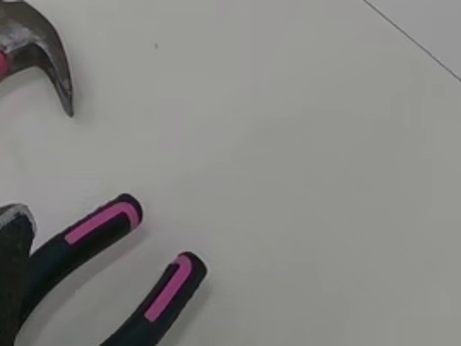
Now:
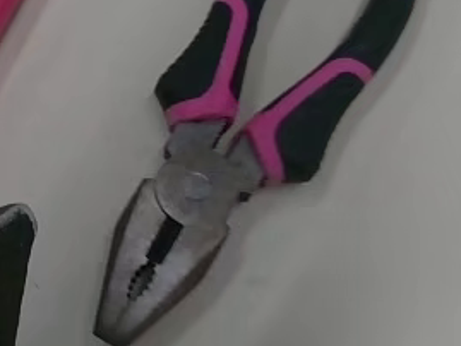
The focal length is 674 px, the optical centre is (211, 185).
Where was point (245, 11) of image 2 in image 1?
hidden
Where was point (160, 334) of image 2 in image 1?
out of view
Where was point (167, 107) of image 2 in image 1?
out of view
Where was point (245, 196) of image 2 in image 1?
out of view
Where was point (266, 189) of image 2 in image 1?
out of view
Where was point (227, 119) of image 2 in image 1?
out of view
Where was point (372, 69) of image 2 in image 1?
out of view
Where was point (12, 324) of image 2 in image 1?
on the gripper
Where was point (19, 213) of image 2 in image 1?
on the gripper
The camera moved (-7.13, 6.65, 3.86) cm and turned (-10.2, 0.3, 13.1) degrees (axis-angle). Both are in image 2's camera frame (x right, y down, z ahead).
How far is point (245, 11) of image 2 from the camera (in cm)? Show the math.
Same point in image 1: hidden, so can't triangulate
Estimated depth ~ 19.0 cm
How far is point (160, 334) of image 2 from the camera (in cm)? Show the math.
Same point in image 1: out of view, so can't triangulate
Estimated depth ~ 17.5 cm
